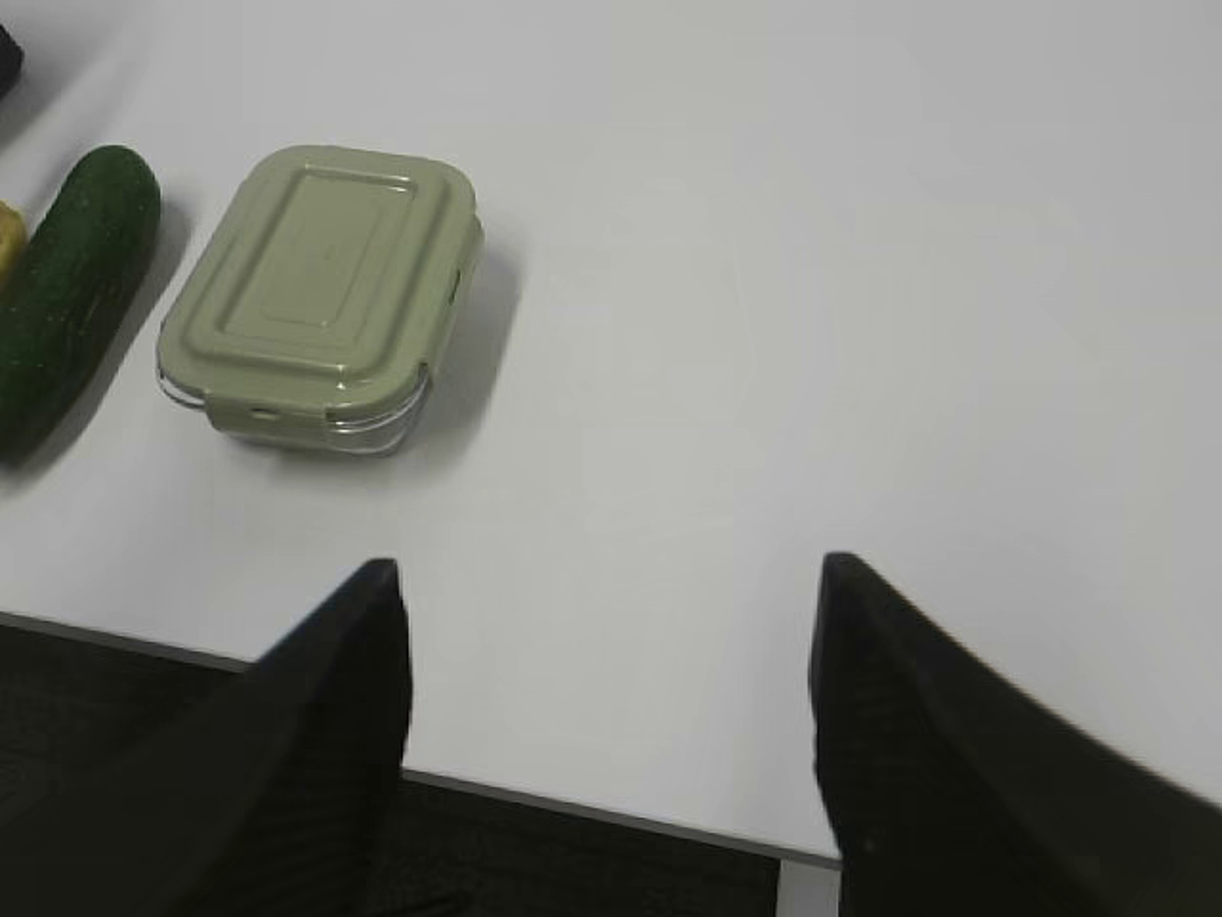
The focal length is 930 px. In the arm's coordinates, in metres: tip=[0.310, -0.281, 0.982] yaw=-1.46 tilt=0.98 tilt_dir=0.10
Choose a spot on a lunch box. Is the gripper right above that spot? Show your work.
Lunch box: pixel (321, 291)
Where the gripper would land: (579, 858)
Gap right in the picture ≈ -0.104 m
Gap up in the picture ≈ 0.200 m
Picture right, in the arm's axes = (cos(yaw), sin(yaw)) = (cos(-1.46), sin(-1.46)) = (0.111, -0.994)
Picture up, in the arm's axes = (-sin(yaw), cos(yaw)) = (0.994, 0.111)
Move = gap right · picture right + gap up · picture up = -0.104 · (0.111, -0.994) + 0.200 · (0.994, 0.111) = (0.187, 0.126) m
Target = tip + move = (0.310, -0.281) + (0.187, 0.126) = (0.497, -0.155) m
Length of the move = √(0.187² + 0.126²) = 0.225 m
Lined up (within 0.02 m)? 0.225 ≥ 0.02, so no
